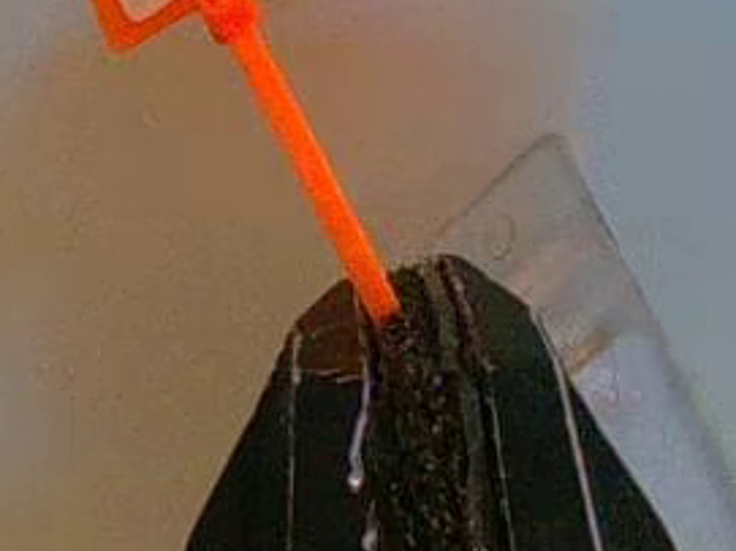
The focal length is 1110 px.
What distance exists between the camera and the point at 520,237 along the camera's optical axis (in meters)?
0.117

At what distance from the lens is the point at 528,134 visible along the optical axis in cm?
11.3

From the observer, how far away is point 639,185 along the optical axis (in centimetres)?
11.1

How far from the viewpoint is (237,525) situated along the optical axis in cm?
7.6

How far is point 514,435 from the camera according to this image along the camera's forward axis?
0.078m

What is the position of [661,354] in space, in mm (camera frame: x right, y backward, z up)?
(30, -118, -8)

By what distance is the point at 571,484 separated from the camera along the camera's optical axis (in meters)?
0.077

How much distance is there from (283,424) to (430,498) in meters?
0.012

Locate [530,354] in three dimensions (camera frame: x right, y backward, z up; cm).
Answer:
(1.2, -8.7, -0.6)

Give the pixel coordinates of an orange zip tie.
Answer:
(272, 104)

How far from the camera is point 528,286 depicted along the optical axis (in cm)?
11.8

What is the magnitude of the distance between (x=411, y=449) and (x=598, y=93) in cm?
4.6

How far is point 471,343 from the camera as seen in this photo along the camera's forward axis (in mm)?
86
